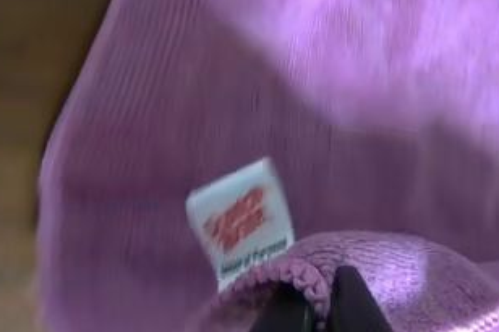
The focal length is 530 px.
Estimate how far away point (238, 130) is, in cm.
18.2
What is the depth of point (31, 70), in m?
0.141
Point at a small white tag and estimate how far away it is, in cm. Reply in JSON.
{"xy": [237, 209], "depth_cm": 17.7}
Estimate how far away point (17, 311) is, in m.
0.138
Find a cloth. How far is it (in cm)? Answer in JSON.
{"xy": [323, 41], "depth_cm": 20.9}
